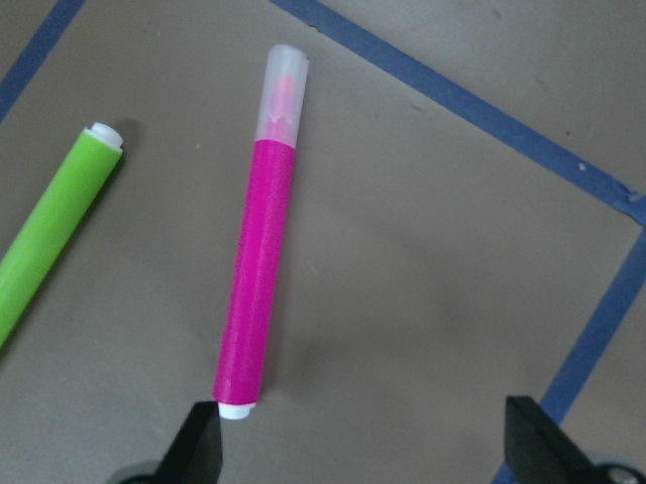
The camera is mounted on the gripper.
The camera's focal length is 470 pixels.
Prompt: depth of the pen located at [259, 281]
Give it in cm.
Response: 16.4

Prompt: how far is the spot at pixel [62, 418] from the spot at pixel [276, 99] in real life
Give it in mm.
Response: 143

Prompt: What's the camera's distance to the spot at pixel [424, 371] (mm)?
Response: 169

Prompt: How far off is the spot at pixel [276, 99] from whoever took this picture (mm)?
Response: 172

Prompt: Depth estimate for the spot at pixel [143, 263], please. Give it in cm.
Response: 17.8

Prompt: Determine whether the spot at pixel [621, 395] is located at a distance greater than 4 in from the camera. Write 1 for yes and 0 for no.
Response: 1

